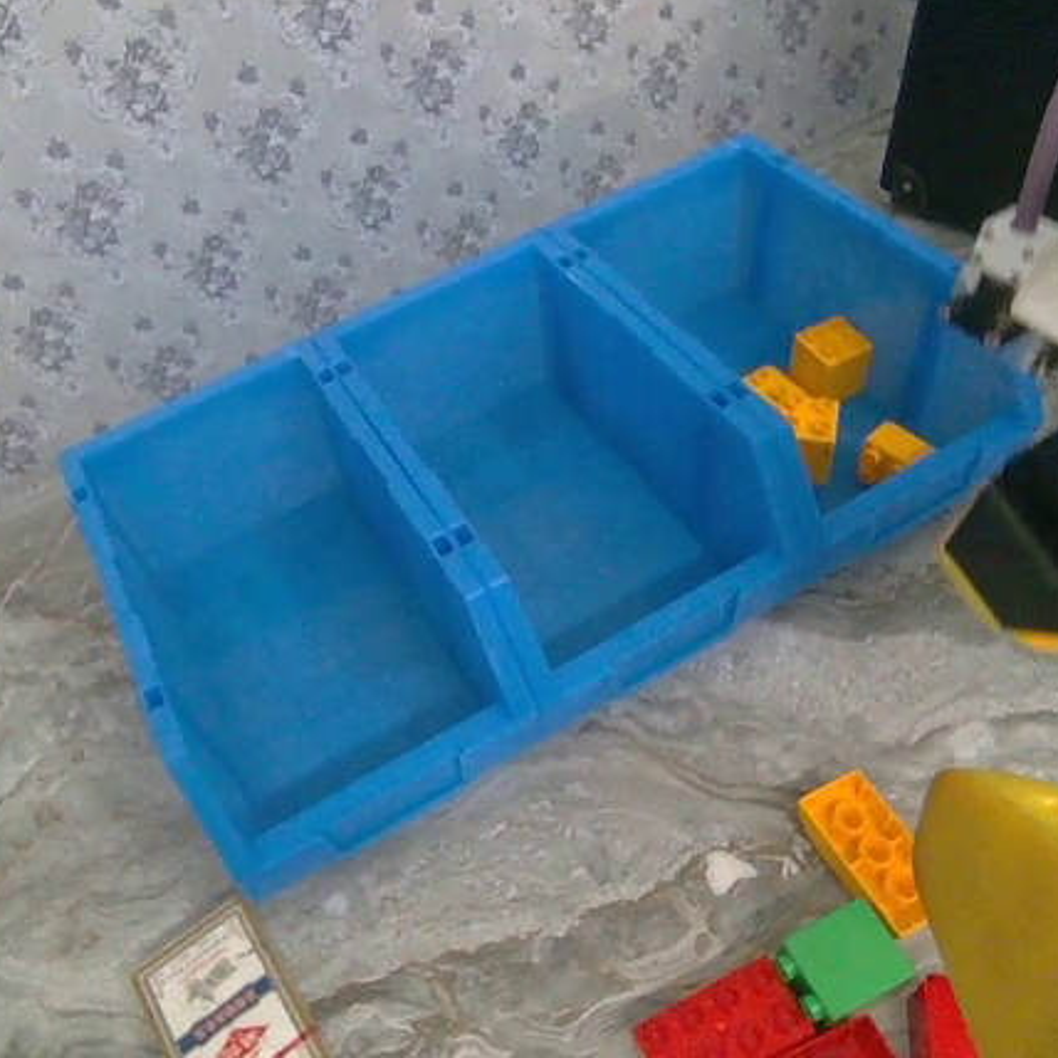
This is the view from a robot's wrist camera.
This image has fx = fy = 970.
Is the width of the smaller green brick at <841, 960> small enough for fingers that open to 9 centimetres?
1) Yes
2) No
1

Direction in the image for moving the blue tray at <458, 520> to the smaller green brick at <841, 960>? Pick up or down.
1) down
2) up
1

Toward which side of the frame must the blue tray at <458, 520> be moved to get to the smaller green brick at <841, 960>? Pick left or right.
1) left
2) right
2

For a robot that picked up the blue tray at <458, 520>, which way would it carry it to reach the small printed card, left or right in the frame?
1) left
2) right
1

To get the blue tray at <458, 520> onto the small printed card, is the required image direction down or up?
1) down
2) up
1

